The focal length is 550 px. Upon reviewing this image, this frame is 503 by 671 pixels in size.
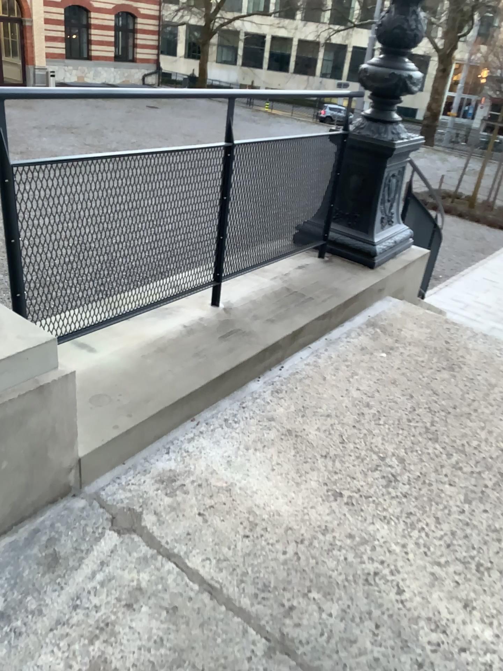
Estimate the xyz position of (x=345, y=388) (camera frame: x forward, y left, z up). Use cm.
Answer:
(260, -45, -28)

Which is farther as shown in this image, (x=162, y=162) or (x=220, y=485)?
(x=162, y=162)

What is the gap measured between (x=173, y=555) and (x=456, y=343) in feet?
7.04

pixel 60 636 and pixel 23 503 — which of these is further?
pixel 23 503

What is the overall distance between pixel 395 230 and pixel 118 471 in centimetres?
267

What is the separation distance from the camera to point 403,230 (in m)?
3.93

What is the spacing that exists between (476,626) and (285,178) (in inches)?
87.5

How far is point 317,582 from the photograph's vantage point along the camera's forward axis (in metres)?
1.62

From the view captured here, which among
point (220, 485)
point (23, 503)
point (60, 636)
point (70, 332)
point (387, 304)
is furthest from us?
point (387, 304)

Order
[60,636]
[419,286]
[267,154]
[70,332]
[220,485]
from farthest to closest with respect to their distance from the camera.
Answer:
[419,286], [267,154], [70,332], [220,485], [60,636]

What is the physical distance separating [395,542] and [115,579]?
0.89 metres

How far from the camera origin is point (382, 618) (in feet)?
5.08

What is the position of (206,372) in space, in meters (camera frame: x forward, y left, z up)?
(2.31, 0.18, -0.18)

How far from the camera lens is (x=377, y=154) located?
341cm

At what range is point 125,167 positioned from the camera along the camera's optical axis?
2.05 metres

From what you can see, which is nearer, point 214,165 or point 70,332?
point 70,332

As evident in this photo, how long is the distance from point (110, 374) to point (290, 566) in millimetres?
1018

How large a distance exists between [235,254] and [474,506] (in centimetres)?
162

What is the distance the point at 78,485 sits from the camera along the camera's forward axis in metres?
1.82

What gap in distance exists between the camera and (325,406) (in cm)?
244

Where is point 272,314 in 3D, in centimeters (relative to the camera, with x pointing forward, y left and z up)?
(285, -11, 7)

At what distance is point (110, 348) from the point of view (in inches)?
93.3

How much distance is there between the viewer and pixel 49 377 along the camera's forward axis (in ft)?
5.12
